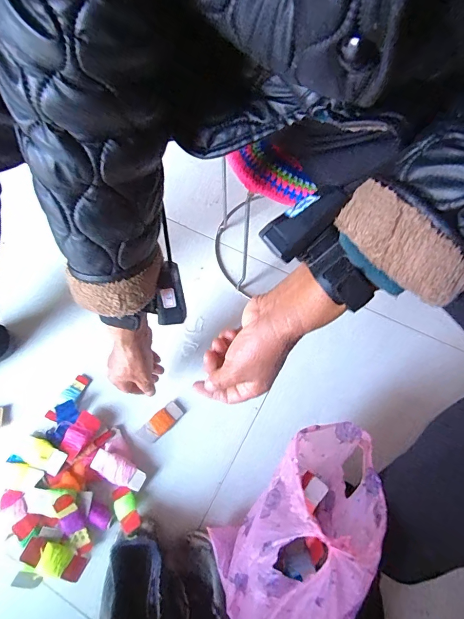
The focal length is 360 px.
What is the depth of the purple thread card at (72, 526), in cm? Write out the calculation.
Endpoints: (60, 495), (88, 554)
Actual size ≈ 8.7 cm
Apparent size = sqrt((88 - 60)^2 + (554 - 495)^2) = 65 px
Depth = focal length * actual size / apparent size = 360 * 8.7 / 65 = 48.2 cm
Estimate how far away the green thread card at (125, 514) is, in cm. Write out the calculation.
Endpoints: (119, 487), (132, 534)
Actual size ≈ 6.7 cm
Apparent size = sqrt((132 - 119)^2 + (534 - 487)^2) = 49 px
Depth = focal length * actual size / apparent size = 360 * 6.7 / 49 = 49.2 cm
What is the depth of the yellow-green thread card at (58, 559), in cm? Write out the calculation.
Endpoints: (21, 554), (86, 566)
Actual size ≈ 8.6 cm
Apparent size = sqrt((86 - 21)^2 + (566 - 554)^2) = 66 px
Depth = focal length * actual size / apparent size = 360 * 8.6 / 66 = 46.9 cm
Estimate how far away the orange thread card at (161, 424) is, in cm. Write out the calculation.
Endpoints: (180, 402), (143, 440)
Actual size ≈ 8.2 cm
Apparent size = sqrt((180 - 143)^2 + (440 - 402)^2) = 53 px
Depth = focal length * actual size / apparent size = 360 * 8.2 / 53 = 55.7 cm
